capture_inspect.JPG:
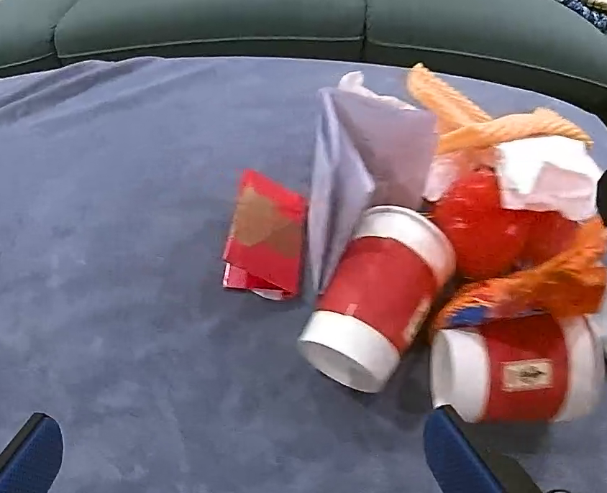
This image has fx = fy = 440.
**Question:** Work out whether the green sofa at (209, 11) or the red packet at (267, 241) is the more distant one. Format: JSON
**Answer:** {"estimate": "green sofa"}

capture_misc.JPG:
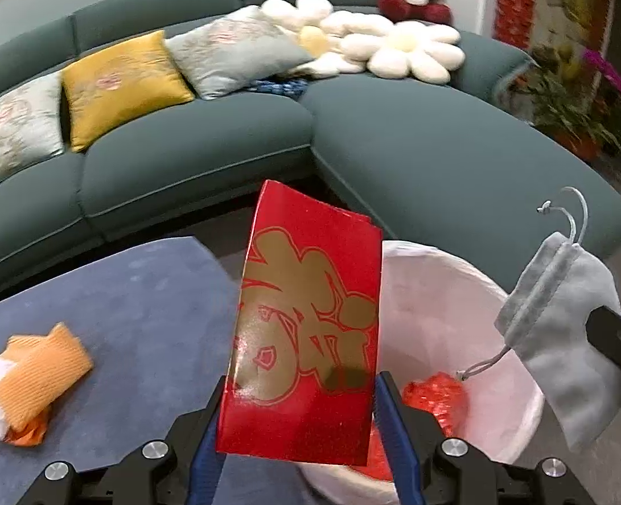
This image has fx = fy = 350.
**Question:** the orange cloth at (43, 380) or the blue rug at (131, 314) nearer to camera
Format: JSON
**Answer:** {"estimate": "orange cloth"}

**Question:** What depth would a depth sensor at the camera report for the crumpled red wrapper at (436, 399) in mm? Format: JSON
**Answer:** {"estimate_mm": 331}

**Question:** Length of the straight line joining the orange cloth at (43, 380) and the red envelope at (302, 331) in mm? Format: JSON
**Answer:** {"estimate_mm": 359}

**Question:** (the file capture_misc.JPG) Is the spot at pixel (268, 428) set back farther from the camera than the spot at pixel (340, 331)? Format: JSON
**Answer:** {"estimate": false}

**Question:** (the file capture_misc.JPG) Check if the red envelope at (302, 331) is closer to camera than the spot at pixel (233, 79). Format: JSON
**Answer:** {"estimate": true}

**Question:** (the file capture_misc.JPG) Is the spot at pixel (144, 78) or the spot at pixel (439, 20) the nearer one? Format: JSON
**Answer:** {"estimate": "spot at pixel (144, 78)"}

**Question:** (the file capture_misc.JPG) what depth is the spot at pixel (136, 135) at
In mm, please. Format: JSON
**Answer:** {"estimate_mm": 910}

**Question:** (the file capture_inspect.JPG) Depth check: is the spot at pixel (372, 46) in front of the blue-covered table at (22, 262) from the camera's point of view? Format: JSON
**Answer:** {"estimate": false}

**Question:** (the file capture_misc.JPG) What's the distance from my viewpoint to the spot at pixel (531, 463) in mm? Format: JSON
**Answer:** {"estimate_mm": 594}

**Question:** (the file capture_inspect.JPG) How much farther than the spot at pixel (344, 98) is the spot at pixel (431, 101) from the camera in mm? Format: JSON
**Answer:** {"estimate_mm": 74}

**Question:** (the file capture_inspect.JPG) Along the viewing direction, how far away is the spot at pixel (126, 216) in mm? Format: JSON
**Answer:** {"estimate_mm": 328}

